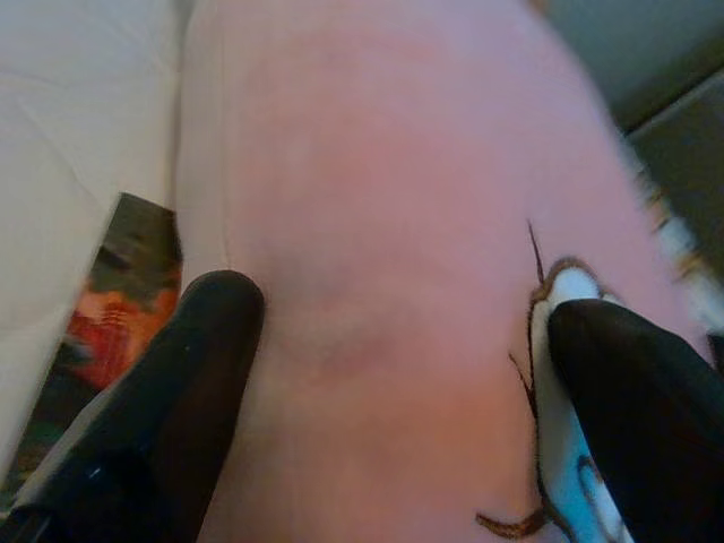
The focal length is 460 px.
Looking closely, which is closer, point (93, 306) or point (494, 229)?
point (494, 229)

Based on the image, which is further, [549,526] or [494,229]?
[494,229]

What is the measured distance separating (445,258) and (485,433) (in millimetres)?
36

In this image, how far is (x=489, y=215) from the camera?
0.359 ft

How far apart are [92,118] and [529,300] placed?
0.22 metres

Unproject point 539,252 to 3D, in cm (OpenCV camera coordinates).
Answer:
(4.3, -0.6, 11.4)

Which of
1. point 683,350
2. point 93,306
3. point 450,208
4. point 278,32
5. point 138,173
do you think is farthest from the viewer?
point 138,173

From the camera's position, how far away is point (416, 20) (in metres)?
0.14

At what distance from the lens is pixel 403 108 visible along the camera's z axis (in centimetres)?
11.6

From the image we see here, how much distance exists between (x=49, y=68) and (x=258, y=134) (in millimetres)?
167

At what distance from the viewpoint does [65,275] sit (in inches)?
6.89

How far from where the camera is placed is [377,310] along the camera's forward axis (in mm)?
90

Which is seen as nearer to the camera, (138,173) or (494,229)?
(494,229)

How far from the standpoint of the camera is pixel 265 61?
0.13 m

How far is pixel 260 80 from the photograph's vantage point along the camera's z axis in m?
0.13

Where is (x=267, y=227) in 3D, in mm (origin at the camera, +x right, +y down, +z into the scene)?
(-22, -11, 107)

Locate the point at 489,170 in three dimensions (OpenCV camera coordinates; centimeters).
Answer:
(3.2, -2.7, 11.7)

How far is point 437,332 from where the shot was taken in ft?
0.29

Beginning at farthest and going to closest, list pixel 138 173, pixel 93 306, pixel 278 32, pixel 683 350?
pixel 138 173
pixel 93 306
pixel 278 32
pixel 683 350

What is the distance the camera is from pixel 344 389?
0.08m

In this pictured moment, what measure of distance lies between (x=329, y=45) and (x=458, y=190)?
56 millimetres

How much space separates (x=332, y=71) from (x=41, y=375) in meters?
0.14

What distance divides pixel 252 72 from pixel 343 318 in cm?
8.6
